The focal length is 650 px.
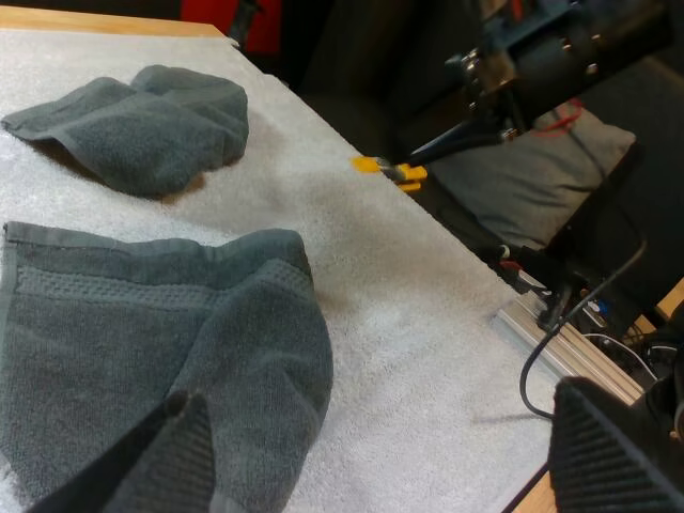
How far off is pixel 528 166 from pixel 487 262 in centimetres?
22.2

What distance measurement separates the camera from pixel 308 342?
17.84 inches

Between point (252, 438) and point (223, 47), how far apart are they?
64.8 centimetres

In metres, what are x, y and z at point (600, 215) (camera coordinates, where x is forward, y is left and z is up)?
(1.265, -0.471, 0.102)

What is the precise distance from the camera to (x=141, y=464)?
0.271 ft

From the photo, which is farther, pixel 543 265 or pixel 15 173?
pixel 543 265

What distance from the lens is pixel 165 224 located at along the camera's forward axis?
544mm

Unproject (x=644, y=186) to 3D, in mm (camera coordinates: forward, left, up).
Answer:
(1201, -528, 149)

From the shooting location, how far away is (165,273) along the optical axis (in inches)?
18.79

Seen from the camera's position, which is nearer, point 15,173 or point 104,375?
point 104,375

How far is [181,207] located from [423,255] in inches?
9.52

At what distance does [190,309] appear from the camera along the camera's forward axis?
17.91 inches

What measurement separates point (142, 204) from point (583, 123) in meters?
0.92

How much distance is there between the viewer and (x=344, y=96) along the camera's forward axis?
149.0 cm

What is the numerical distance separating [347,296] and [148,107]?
244 mm

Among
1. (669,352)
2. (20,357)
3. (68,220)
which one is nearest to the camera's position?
(20,357)

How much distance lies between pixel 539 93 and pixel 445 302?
0.795 feet

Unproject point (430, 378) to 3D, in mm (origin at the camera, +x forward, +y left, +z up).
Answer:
(492, -56, -84)

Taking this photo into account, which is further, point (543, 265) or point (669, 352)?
point (543, 265)

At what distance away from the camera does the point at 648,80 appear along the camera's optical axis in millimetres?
1175

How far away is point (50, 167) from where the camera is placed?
0.54 metres

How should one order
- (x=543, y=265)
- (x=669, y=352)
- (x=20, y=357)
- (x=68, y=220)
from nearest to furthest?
(x=20, y=357) → (x=68, y=220) → (x=669, y=352) → (x=543, y=265)

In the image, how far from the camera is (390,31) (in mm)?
1435
